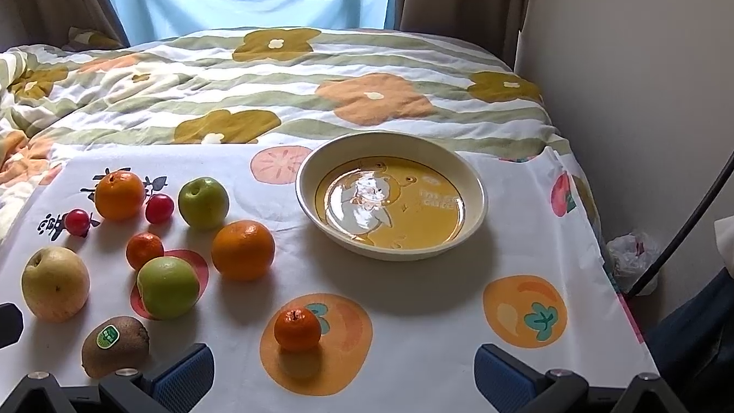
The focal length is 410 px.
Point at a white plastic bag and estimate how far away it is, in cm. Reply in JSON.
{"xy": [634, 252], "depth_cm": 75.9}
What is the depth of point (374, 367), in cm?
31.6
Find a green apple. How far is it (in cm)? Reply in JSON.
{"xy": [167, 281], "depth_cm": 31.4}
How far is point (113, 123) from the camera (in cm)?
93.6
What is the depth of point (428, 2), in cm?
132.0
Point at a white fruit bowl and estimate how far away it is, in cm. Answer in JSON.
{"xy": [361, 146], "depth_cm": 48.1}
